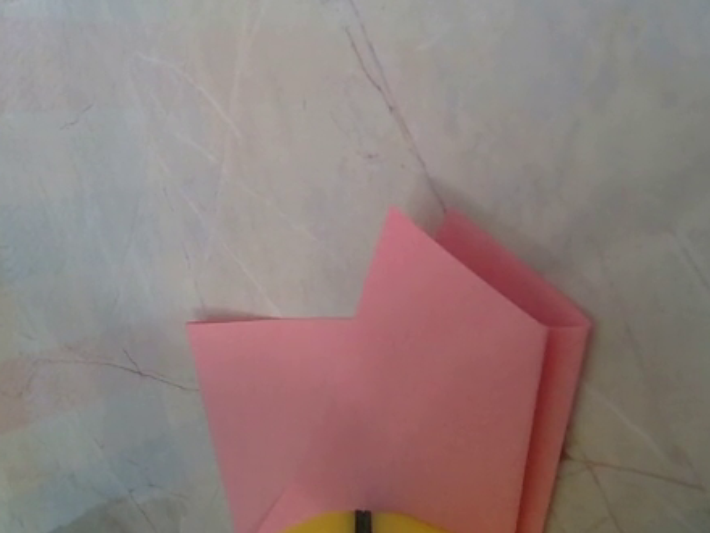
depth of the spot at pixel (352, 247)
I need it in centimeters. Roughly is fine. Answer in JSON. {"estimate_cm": 8}
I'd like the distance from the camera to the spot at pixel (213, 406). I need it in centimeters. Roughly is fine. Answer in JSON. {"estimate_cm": 11}
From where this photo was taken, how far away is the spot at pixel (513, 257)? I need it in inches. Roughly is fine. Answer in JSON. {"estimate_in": 3}
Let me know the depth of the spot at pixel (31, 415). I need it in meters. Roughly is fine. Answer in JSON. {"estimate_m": 0.20}
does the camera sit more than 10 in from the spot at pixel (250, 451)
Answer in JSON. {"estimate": false}
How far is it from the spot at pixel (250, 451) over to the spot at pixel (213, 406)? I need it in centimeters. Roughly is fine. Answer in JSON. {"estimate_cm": 1}
